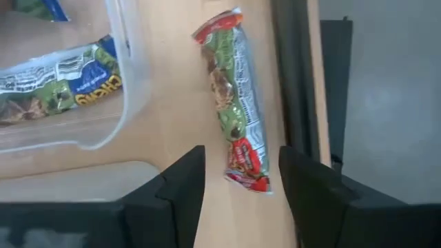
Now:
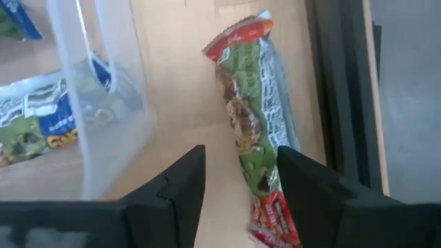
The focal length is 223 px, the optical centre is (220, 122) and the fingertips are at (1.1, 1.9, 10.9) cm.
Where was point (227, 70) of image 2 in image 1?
[210, 50]
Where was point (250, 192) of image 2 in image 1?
[224, 139]
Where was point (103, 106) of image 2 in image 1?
[115, 73]
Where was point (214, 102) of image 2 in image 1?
[200, 73]
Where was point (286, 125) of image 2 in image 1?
[253, 92]
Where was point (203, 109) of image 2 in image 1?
[191, 78]
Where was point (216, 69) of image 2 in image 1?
[202, 49]
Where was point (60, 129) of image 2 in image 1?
[85, 90]
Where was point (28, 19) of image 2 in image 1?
[58, 6]
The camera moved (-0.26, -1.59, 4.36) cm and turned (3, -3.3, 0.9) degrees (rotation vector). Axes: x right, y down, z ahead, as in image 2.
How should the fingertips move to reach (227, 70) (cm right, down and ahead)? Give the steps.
Same point in image 1: (210, 50)
Lens distortion: small
Corrected for the turn = (210, 50) rotated by (-3, 3.3, -0.9) degrees = (222, 63)
Parallax in y = 63 - 70 = -7 px, too small to triangulate
Depth by eye ≈ 11.0 cm
Right of the camera = (x - centre x) × depth / focal length = (227 - 220) × 11.0 / 223 = 0.3 cm
Down from the camera = (y - centre y) × depth / focal length = (70 - 122) × 11.0 / 223 = -2.6 cm
From the fingertips = (right, down, depth) - fingertips = (0.3, -2.6, 11.0) - (1.1, 1.9, 10.9) = (-0.8, -4.5, 0.1) cm
Would the fingertips close on that exact spot? no
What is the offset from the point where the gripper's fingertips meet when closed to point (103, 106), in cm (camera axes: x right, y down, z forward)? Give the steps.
Same point in image 1: (115, 73)
Lens distortion: small
Corrected for the turn = (115, 73) rotated by (-3, 3.3, -0.9) degrees = (131, 88)
Parallax in x = 131 - 103 = 28 px
Pixels from centre = 131 - 220 = -89 px
Depth = (focal length × move right - pixels from centre × move ahead) / parallax = (223 × (-0.26) - (-89) × 4.36) / 28 = (-57.98 - (-388.04)) / 28 = 330.06 / 28 = 11.8 cm
Right of the camera = (x - centre x) × depth / focal length = (103 - 220) × 11.8 / 223 = -6.2 cm
Down from the camera = (y - centre y) × depth / focal length = (106 - 122) × 11.8 / 223 = -0.8 cm
From the fingertips = (right, down, depth) - fingertips = (-6.2, -0.8, 11.8) - (1.1, 1.9, 10.9) = (-7.3, -2.7, 0.9) cm
Would the fingertips close on that exact spot? no
